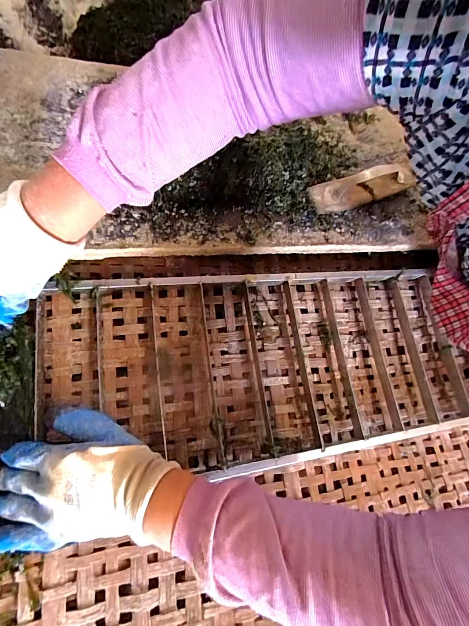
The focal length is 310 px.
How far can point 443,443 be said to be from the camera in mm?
458

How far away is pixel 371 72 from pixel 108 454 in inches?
14.41

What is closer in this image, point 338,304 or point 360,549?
point 360,549

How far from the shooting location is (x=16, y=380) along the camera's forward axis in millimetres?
327

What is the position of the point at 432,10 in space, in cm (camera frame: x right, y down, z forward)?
(10.4, -15.9, 16.3)

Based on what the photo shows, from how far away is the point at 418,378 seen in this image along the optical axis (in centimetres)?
48.5

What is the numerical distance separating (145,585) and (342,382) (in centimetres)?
33.4

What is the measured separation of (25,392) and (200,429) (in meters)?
0.195

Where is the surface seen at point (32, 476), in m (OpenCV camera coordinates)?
(-0.186, 0.150, 0.284)

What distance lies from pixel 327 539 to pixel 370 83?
0.322 metres

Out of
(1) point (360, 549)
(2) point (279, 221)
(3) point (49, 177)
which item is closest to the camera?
(1) point (360, 549)

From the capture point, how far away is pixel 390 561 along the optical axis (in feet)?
0.695

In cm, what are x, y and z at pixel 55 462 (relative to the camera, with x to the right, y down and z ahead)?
(-16.0, 13.3, 27.7)

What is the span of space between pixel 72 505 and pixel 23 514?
0.148 ft

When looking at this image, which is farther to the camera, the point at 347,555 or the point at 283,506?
the point at 283,506

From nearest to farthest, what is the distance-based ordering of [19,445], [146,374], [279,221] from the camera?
1. [19,445]
2. [146,374]
3. [279,221]

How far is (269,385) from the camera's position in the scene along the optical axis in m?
0.416

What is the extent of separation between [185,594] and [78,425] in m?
0.213

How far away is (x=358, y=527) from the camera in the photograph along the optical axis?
240mm

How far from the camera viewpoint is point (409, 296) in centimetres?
52.3

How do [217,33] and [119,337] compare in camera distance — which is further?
[119,337]

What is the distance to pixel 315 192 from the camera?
0.471m

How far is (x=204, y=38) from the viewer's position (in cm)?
22.9
